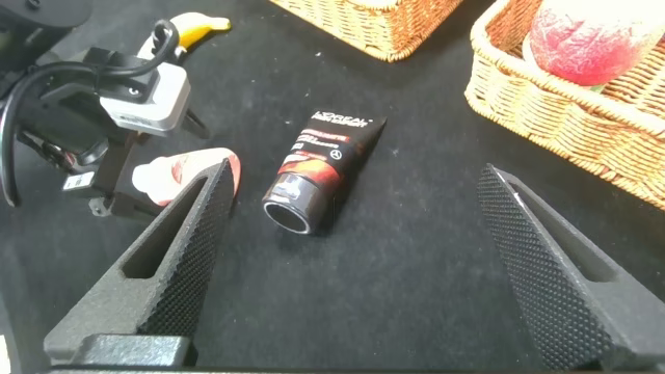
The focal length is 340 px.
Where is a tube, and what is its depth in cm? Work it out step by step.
Position in the image: (336, 139)
Edges: (294, 145), (343, 179)
Size in pixels = sqrt((343 - 294)^2 + (179 - 145)^2) = 60 px
Physical size ≈ 5.1 cm
Depth = focal length * physical size / size in pixels = 340 * 5.1 / 60 = 28.9 cm
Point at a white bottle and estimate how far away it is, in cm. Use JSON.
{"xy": [162, 177], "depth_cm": 32.8}
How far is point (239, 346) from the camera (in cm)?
26.6
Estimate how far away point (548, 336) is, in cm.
7.9
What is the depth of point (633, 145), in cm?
20.2
